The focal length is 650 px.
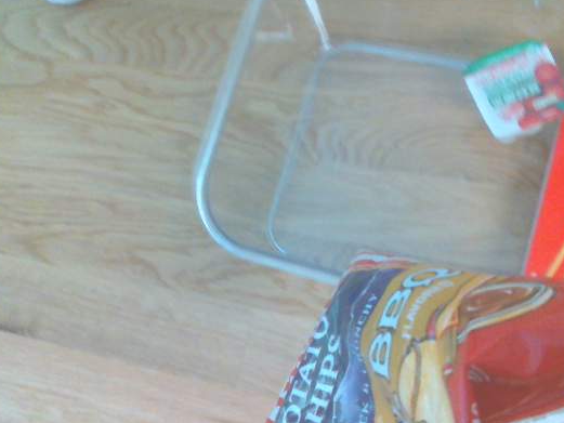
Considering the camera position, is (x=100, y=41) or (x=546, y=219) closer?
(x=546, y=219)

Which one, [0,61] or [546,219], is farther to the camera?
[0,61]

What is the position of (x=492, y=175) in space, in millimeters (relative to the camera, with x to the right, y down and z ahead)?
(126, -21, 392)

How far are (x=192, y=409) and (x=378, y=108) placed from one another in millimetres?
221

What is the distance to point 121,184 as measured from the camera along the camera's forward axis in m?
0.45

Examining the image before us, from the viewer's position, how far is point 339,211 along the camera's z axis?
1.351ft

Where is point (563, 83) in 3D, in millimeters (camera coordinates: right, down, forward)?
(161, -73, 375)

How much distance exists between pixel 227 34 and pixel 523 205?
0.23 meters

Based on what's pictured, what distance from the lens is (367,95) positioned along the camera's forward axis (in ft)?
1.41

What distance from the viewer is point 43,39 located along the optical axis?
0.51 m

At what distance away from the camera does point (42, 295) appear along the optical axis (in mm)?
446

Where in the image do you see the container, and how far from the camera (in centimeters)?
[234, 234], 42.6 centimeters

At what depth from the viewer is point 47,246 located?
45.6cm

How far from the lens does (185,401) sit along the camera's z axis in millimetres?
399

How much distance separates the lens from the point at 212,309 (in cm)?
41.1

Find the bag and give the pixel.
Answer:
(437, 381)

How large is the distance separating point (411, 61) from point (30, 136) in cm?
27.6

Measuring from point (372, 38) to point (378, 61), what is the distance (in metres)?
0.02
